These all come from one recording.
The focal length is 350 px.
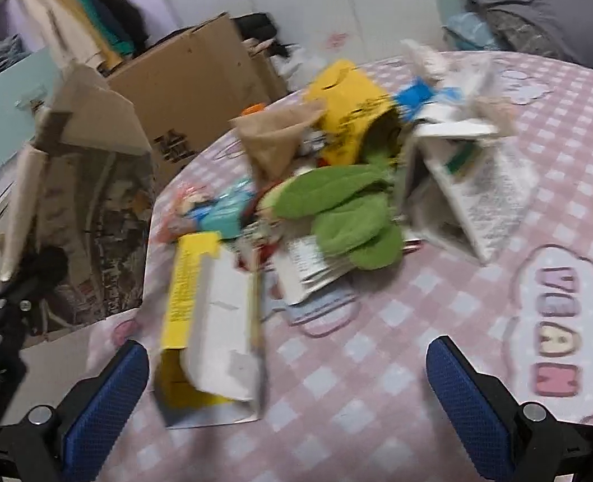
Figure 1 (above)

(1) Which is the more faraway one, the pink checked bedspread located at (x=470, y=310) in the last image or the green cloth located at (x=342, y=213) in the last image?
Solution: I think the green cloth.
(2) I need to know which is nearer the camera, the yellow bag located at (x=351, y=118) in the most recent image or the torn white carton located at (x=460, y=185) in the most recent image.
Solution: Looks like the torn white carton.
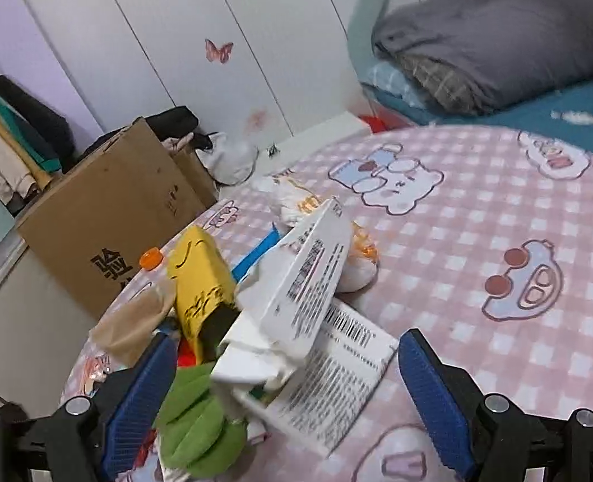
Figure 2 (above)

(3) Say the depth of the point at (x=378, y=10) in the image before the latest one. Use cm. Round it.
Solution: Around 119 cm.
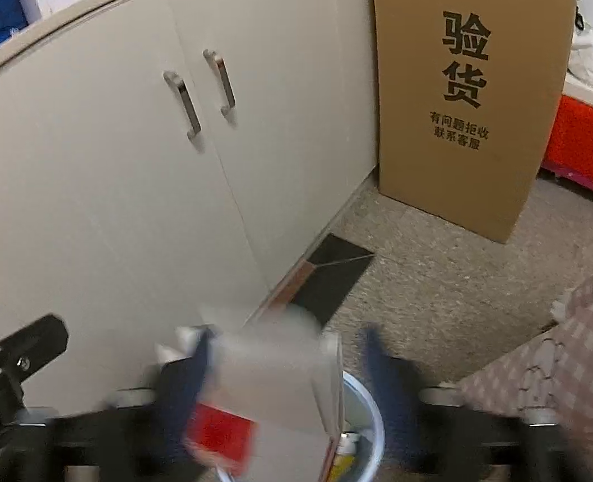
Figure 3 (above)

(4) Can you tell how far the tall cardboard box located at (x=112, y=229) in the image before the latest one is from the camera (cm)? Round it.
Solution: Its depth is about 84 cm.
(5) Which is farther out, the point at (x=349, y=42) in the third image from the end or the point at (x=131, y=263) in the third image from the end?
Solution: The point at (x=349, y=42) in the third image from the end, by depth.
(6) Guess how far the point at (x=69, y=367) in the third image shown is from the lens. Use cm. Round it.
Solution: About 40 cm from the camera.
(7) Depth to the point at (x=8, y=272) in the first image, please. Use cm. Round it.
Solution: About 12 cm from the camera.
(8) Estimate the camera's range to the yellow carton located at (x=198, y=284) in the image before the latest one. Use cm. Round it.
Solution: 21 cm, roughly.
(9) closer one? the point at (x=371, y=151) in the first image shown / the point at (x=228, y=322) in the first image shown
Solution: It looks like the point at (x=228, y=322) in the first image shown is nearer.
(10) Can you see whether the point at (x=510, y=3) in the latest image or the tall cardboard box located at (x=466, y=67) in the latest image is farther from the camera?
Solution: It would be the tall cardboard box located at (x=466, y=67) in the latest image.
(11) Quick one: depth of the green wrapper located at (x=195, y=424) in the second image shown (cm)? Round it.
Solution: Roughly 16 cm from the viewpoint.
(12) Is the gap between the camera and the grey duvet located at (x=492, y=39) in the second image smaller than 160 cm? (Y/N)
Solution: Y
